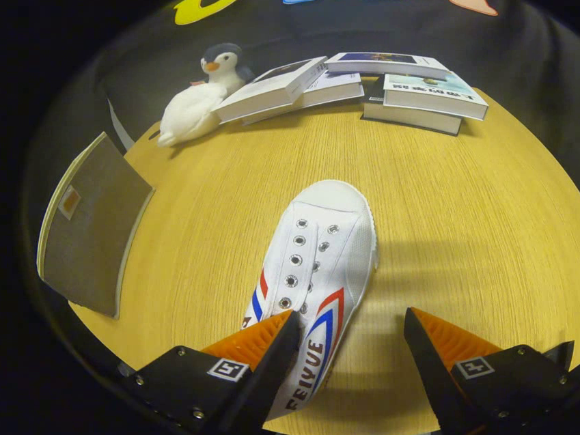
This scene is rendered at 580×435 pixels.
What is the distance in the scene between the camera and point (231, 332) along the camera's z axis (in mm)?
195

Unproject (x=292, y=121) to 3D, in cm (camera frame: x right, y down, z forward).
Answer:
(-0.7, -20.2, 38.1)

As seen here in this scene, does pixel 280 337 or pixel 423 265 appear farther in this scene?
pixel 423 265

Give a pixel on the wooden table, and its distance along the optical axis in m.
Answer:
(468, 205), 0.191 m

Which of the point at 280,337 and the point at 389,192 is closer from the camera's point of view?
the point at 280,337

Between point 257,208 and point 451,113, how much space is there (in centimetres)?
32.0

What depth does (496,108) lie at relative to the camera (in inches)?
11.25

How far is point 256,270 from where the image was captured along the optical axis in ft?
0.736

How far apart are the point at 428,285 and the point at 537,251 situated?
0.151 metres

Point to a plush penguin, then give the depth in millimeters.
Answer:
(199,96), 377 millimeters

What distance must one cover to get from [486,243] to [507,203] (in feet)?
0.266

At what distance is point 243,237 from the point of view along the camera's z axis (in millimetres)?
254

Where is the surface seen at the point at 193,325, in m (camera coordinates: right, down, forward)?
(-0.121, 0.134, 0.214)

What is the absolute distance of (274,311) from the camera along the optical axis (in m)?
0.151

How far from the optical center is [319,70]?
39.2 centimetres

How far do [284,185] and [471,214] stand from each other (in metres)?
0.228

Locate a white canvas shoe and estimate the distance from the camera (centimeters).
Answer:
[319, 259], 16.7 centimeters

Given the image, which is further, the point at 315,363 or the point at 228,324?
the point at 228,324

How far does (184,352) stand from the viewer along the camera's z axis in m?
0.079

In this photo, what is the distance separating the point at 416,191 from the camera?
0.729 ft
